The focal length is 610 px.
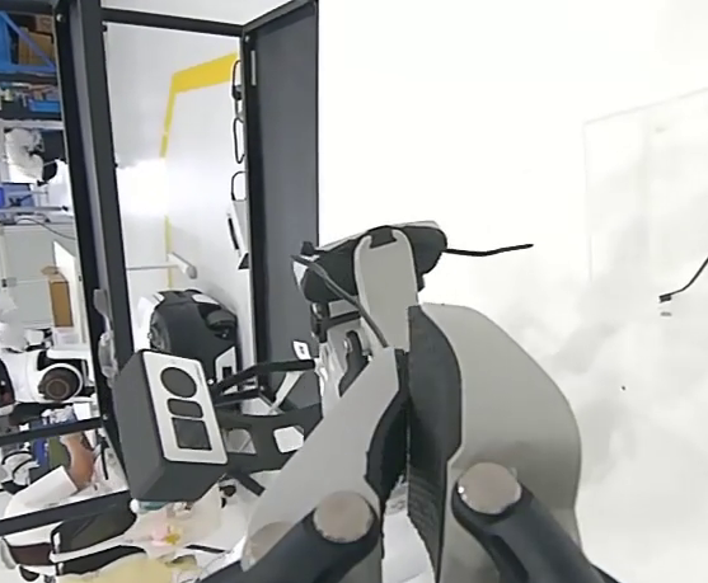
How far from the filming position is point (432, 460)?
103 mm

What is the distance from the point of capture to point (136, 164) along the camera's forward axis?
4161 mm

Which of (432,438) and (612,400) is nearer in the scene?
(432,438)

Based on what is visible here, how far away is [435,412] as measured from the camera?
103 mm

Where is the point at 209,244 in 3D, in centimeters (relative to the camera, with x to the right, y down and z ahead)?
(-73.9, -21.6, 312.6)

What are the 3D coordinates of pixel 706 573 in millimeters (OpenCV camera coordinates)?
(175, 145, 287)

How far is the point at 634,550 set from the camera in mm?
326

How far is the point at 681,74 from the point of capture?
0.896ft

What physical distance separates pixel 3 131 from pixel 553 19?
179.13 inches

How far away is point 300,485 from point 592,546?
12.91 inches

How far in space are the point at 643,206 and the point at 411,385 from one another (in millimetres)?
238

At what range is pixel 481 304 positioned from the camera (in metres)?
0.424

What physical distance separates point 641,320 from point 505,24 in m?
0.202

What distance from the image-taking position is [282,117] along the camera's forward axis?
48.07 inches

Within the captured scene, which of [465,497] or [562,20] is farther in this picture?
[562,20]

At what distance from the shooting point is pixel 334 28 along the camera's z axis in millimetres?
563

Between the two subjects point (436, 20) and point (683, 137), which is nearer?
point (683, 137)

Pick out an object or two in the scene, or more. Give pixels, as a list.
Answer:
- small clear box [626, 201]
